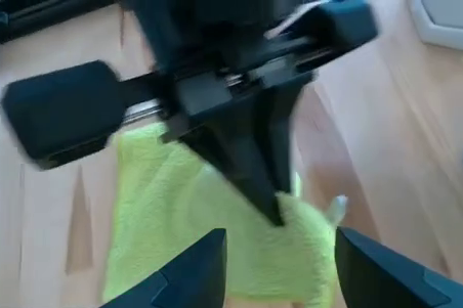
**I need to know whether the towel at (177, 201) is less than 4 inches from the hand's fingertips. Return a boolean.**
false

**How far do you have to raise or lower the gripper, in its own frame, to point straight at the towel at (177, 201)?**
down: 3.1 inches

